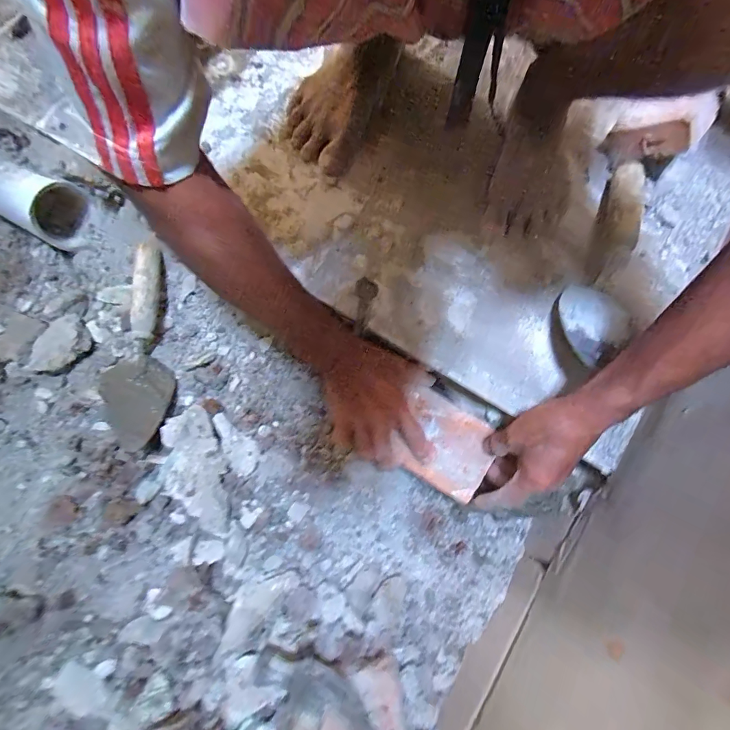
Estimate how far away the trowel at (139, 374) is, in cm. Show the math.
Opposite edges: (161, 251), (111, 430)
Physical span ≈ 23.3 cm
Apparent span = √((161 - 111)² + (430 - 251)²) = 186 px
Focal length ≈ 380 px
Depth = focal length × physical span / apparent span = 380 × 23.3 / 186 = 47.6 cm
